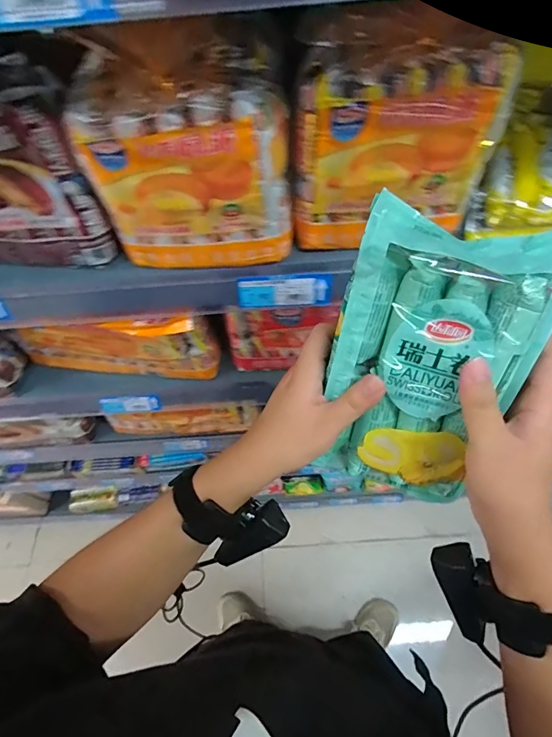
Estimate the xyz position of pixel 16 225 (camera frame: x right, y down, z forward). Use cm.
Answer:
(-26.1, -14.3, 41.5)

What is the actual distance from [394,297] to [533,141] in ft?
1.000

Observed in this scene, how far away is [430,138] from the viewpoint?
340 millimetres

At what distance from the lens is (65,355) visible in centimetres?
69.3

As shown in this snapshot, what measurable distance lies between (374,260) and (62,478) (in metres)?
1.198

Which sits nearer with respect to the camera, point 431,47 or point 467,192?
point 431,47

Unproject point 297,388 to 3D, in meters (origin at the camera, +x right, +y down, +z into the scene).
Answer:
(0.017, 0.016, 0.327)

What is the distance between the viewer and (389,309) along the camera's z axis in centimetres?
29.5

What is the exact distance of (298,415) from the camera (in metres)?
0.323

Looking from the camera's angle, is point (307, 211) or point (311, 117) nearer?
point (311, 117)

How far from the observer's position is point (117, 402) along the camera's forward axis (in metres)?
0.706

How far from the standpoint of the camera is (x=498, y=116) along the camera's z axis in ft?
1.112

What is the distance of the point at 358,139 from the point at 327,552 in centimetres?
139.6

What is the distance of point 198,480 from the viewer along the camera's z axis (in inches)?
13.42

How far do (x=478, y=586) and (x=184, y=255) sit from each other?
1.304 feet

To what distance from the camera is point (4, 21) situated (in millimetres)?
226

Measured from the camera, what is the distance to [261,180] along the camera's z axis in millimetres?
347

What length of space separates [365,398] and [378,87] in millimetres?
225

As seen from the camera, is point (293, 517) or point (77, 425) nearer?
point (77, 425)

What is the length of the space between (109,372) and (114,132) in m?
0.467

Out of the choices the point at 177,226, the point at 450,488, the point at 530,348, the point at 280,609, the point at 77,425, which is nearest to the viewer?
the point at 530,348

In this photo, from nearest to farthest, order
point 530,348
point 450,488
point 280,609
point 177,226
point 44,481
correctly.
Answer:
1. point 530,348
2. point 450,488
3. point 177,226
4. point 44,481
5. point 280,609

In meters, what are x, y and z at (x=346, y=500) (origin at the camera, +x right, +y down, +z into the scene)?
(0.239, 0.450, 1.407)
